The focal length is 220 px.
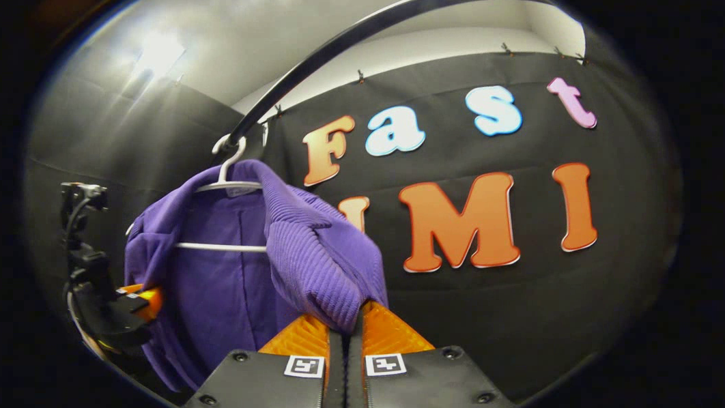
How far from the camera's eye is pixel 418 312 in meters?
0.635

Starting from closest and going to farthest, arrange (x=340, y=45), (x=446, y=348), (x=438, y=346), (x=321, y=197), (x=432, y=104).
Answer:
(x=446, y=348)
(x=340, y=45)
(x=438, y=346)
(x=432, y=104)
(x=321, y=197)

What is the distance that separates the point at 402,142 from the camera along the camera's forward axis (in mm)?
767

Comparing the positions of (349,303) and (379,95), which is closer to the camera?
(349,303)

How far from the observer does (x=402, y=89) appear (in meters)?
0.806

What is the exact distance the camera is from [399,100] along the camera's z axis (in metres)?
0.804

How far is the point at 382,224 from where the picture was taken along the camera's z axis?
2.471 ft

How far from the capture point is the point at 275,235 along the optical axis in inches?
5.19

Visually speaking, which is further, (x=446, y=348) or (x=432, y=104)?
(x=432, y=104)

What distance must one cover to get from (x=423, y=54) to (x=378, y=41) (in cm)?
45.5

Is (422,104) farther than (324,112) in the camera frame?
No

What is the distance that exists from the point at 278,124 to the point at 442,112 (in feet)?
2.905

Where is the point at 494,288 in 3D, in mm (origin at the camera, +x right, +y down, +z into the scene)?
(406, 289, 534)

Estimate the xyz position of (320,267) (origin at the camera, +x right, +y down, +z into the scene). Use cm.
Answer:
(-2.1, 3.8, 10.9)

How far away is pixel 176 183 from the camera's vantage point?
66.7 centimetres

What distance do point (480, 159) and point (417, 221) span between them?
307 millimetres

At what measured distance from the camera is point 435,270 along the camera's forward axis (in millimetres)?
637

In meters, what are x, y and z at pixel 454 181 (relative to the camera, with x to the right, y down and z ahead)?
(0.293, -0.081, 0.653)

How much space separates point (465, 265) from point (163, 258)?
71.0 centimetres

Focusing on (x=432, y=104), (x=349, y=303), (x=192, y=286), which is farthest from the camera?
(x=432, y=104)

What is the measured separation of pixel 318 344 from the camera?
7.8 centimetres

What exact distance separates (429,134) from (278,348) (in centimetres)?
78.7

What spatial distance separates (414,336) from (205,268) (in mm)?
270
